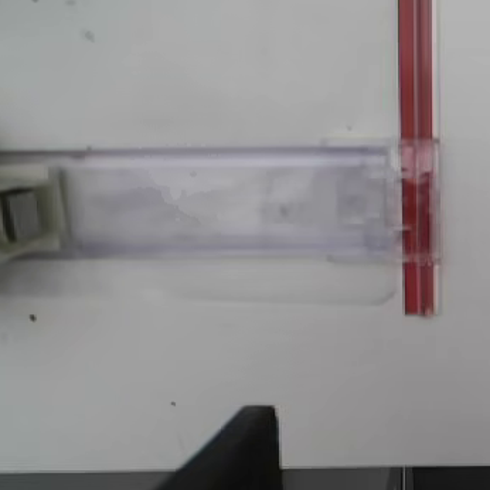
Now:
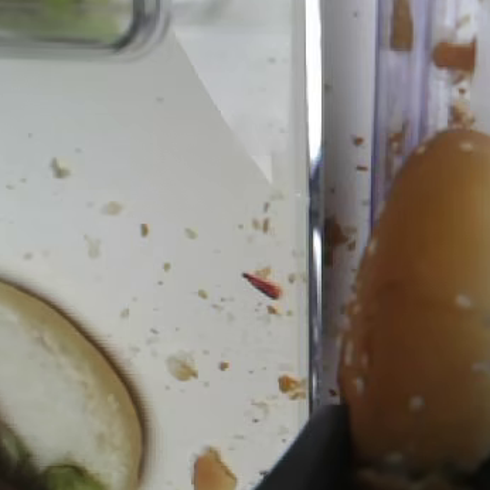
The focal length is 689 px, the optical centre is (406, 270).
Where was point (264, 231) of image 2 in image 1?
out of view
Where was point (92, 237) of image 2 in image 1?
out of view
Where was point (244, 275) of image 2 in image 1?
out of view
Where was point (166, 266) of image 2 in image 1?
out of view
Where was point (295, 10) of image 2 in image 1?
out of view
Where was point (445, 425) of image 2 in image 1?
out of view
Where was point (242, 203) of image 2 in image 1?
out of view
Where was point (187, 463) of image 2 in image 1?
out of view
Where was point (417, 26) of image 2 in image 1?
out of view
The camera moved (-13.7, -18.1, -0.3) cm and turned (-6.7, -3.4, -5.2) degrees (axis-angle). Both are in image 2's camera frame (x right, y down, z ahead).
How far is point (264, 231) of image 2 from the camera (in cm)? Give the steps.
Match in image 1: out of view, so can't triangulate
Estimated depth: about 17.8 cm
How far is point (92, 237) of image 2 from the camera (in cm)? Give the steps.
Match in image 1: out of view, so can't triangulate
Estimated depth: about 18.2 cm
